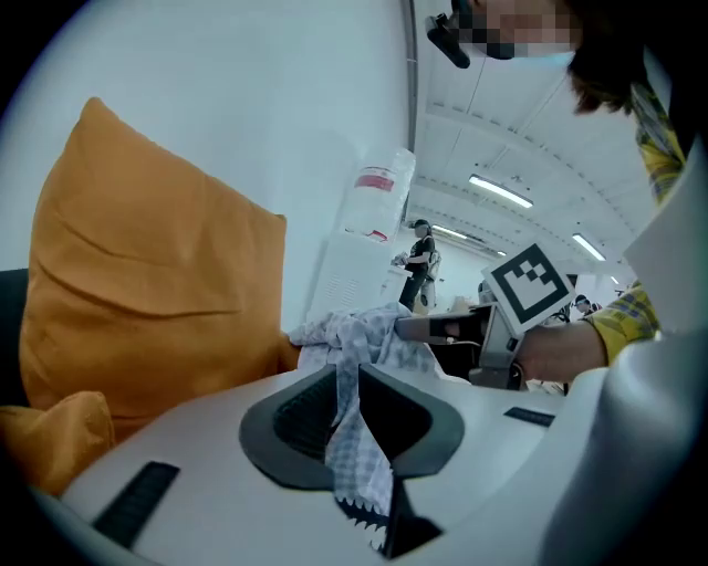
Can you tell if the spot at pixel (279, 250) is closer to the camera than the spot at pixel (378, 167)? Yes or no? Yes.
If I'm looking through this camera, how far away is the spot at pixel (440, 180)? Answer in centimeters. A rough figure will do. ~296 cm.
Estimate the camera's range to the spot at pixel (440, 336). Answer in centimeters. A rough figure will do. ~17 cm.
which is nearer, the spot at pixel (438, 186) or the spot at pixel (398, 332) The spot at pixel (398, 332).
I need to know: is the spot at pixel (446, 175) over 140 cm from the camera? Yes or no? Yes.
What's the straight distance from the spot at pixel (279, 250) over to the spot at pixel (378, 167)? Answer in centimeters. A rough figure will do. ~63 cm.
